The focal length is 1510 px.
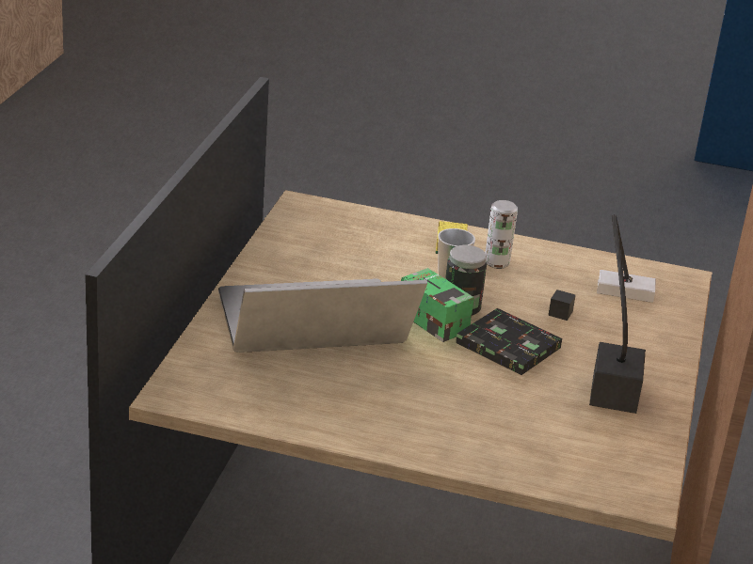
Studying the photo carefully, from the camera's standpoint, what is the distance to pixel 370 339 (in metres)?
2.77

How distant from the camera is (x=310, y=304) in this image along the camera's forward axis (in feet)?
8.61

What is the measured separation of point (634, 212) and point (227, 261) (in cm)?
194.3

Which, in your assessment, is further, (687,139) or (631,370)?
(687,139)

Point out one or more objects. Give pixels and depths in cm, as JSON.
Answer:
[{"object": "jar", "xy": [468, 272], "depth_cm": 283.8}, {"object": "box", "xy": [441, 305], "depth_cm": 278.1}]

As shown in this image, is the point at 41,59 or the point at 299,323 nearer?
the point at 299,323

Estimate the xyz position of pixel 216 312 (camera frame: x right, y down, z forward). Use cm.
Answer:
(-30.2, 5.8, 283.9)

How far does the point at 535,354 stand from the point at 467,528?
72.0cm

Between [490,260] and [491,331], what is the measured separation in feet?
0.92

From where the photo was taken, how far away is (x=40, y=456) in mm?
3441

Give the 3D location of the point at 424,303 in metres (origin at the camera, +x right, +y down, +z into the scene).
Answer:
(0.089, 0.040, 2.821)

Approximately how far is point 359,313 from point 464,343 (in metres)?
0.23

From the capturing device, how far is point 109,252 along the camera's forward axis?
2506 mm

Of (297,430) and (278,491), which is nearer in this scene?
(297,430)

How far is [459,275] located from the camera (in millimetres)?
2845

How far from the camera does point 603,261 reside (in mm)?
3126

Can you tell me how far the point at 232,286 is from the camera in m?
2.90

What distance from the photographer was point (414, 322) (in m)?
2.86
